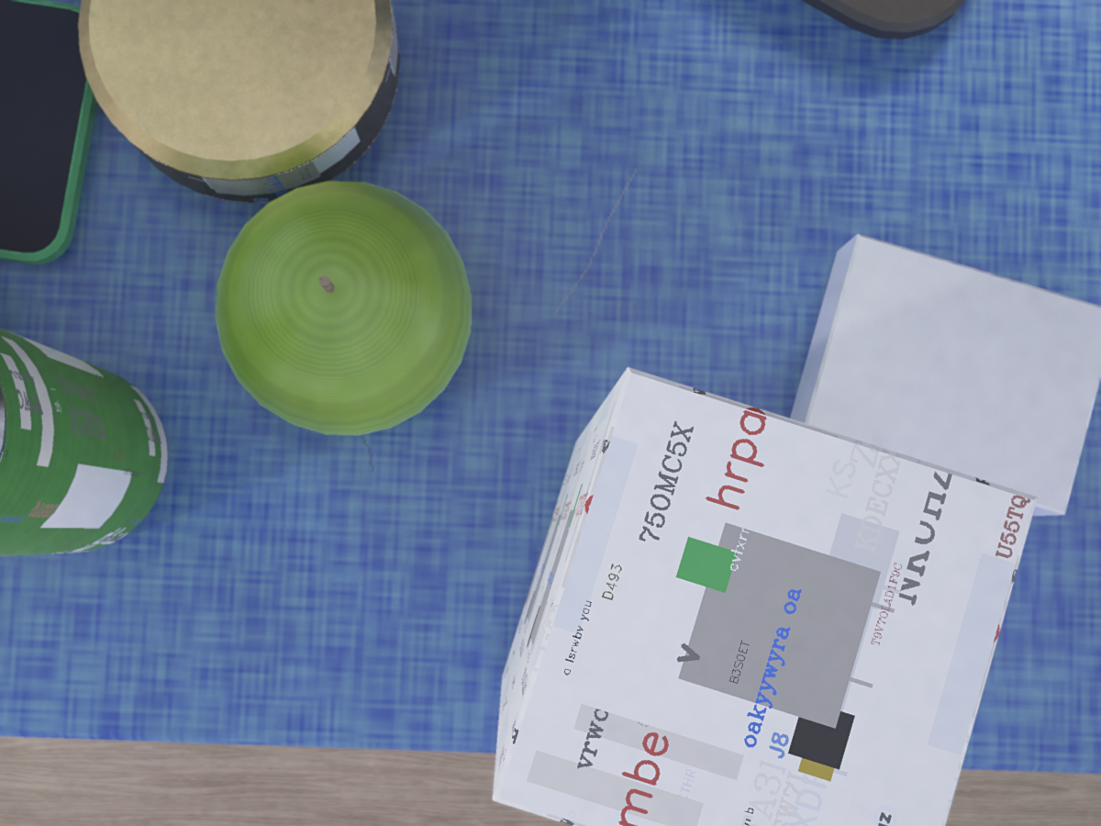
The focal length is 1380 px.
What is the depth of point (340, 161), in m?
0.389
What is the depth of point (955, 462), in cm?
37.5
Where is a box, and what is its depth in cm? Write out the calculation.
Position in the image: (954, 368)
Edges: (814, 335), (1089, 417)
Size in the image = sqrt((1089 - 814)^2 + (417 - 335)^2) = 287 px
Real size ≈ 7.8 cm
Distance from the camera = focal length * real size / size in the image = 1380 * 7.8 / 287 = 37.5 cm
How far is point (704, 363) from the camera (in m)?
0.402
